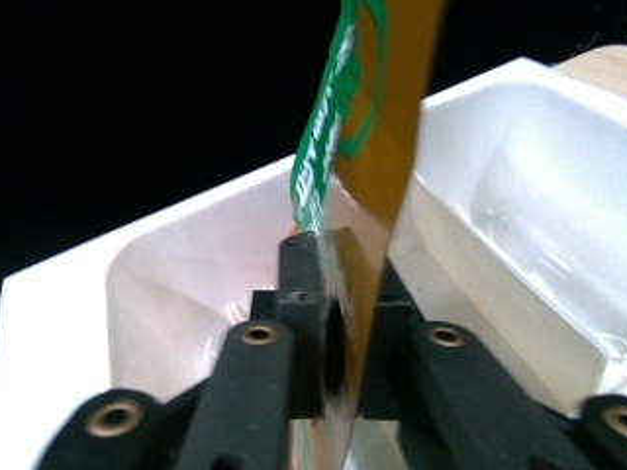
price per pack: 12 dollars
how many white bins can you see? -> two
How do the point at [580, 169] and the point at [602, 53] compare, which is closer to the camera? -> the point at [580, 169]
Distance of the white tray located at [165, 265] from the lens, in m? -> 0.212 metres
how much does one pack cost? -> 12 dollars
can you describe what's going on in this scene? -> a black gripper is holding a flat brownish-orange and green package upright over a white bin. another white bin sits to the right, and the background is mostly black.
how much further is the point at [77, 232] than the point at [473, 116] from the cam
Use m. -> 0.763 metres
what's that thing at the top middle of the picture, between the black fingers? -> it's a thin, flat package, brownish-orange with green and white printing on it.
